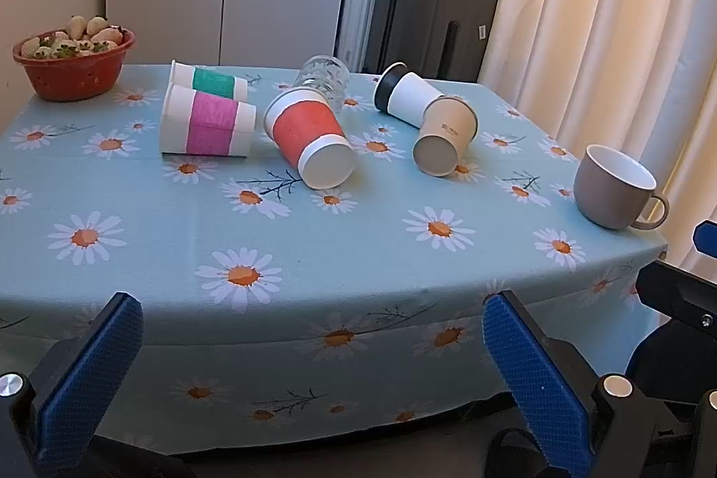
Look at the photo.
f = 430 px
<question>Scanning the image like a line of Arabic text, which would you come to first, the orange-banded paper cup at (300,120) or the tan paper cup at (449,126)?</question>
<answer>the tan paper cup</answer>
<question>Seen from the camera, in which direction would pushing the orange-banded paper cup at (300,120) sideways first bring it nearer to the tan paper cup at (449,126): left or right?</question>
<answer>right</answer>
